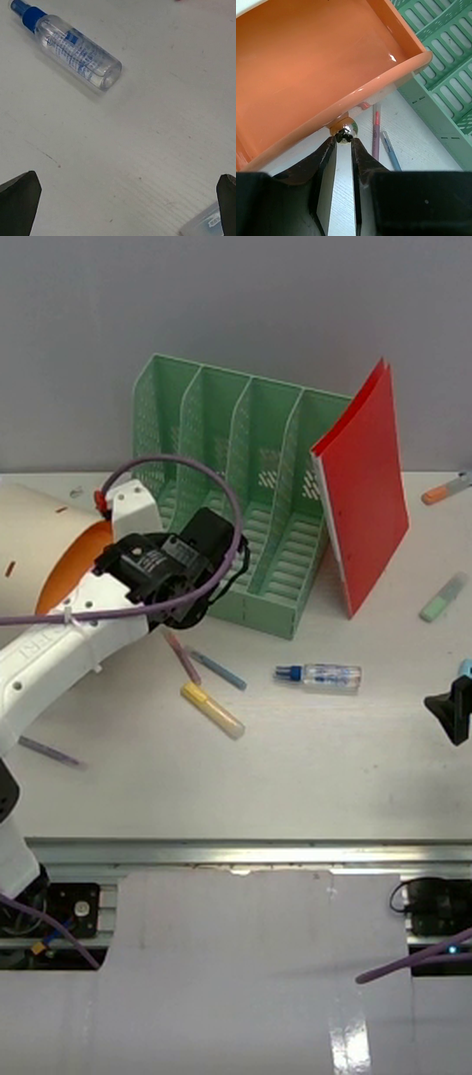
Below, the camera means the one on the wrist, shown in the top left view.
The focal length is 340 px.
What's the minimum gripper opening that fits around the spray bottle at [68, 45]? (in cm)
About 3.6 cm.
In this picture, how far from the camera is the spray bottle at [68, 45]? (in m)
About 0.303 m.
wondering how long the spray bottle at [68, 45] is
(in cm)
About 13.2 cm.
